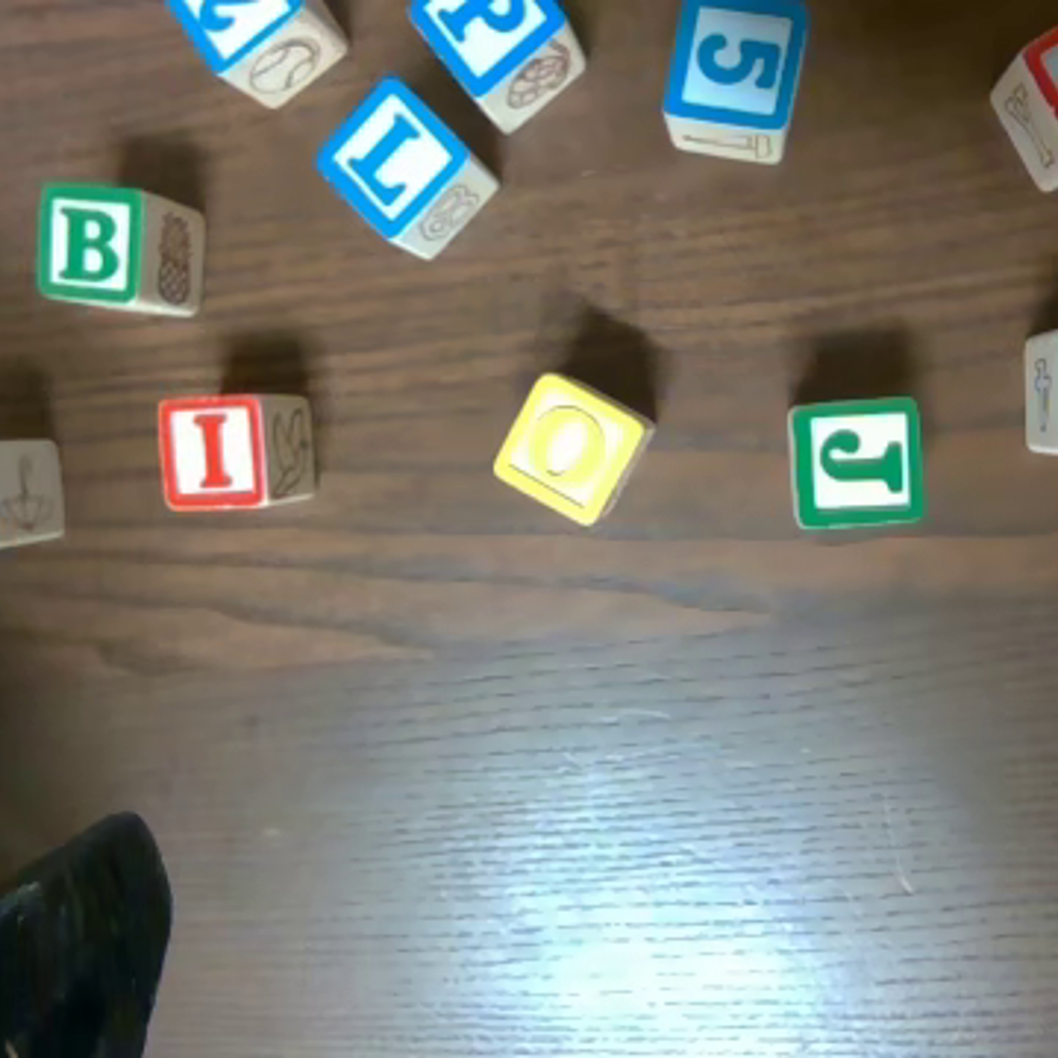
Q1. Would swinging the camera right bring the green cube at (121, 239) closer to the middle of the image?
A) yes B) no
A1. B)

Q2. Seen from the camera, does reaching the yellow-faced cube at (580, 436) from its left put the hand between the green cube at (121, 239) and the yellow-faced cube at (580, 436)?
A) no B) yes
A2. B)

Q3. When handing tools across in bottom-to-top image order, which of the green cube at (121, 239) or the yellow-faced cube at (580, 436) passes over last?
A) the yellow-faced cube B) the green cube
A3. B)

